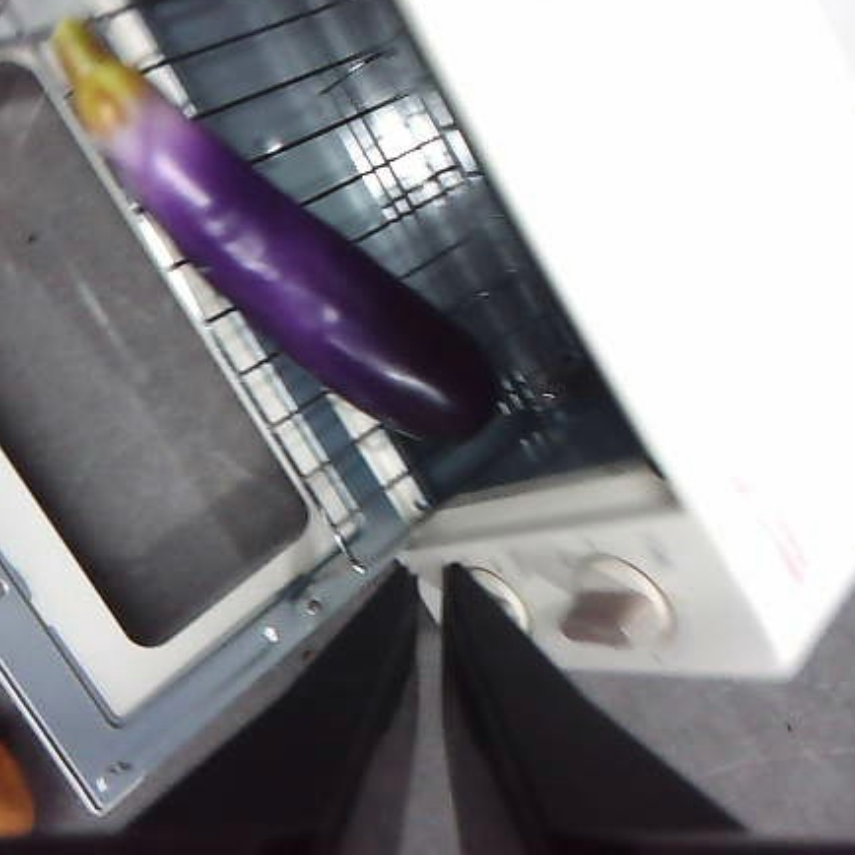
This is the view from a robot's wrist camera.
Input: Looking at the eggplant seen at <282, 274>, how wide is it? (Unit: centimeters) No need to be exact. Write numbers in words.
Output: four centimetres
Input: How long is the eggplant seen at <282, 274> at its longest point? (Unit: centimeters) No need to be exact. Write numbers in words.
Output: eighteen centimetres
